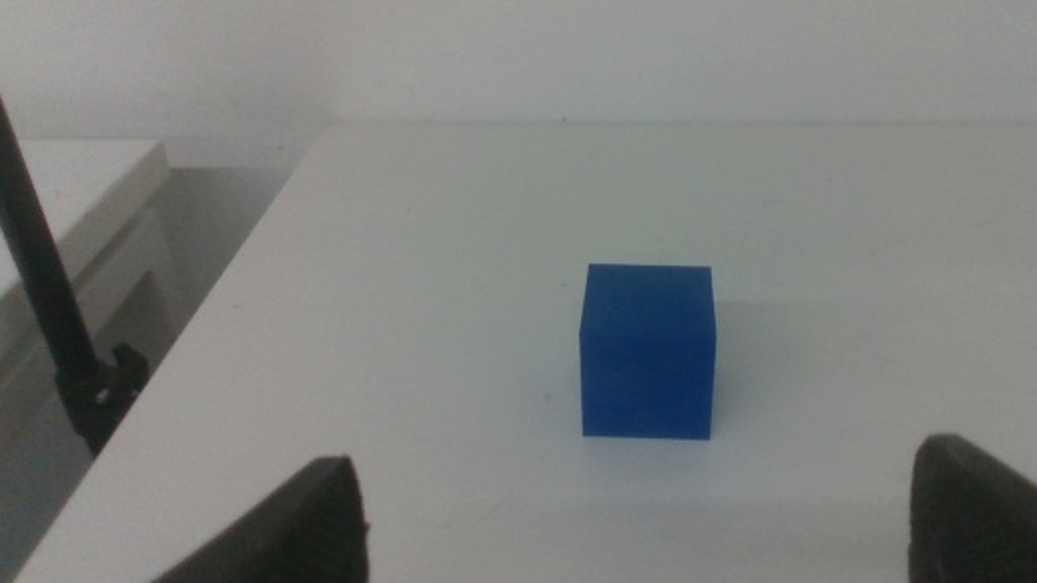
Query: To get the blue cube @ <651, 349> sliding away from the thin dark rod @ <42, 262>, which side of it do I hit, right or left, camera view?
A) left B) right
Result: A
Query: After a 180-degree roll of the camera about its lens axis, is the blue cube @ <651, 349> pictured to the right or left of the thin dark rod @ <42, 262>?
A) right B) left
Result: B
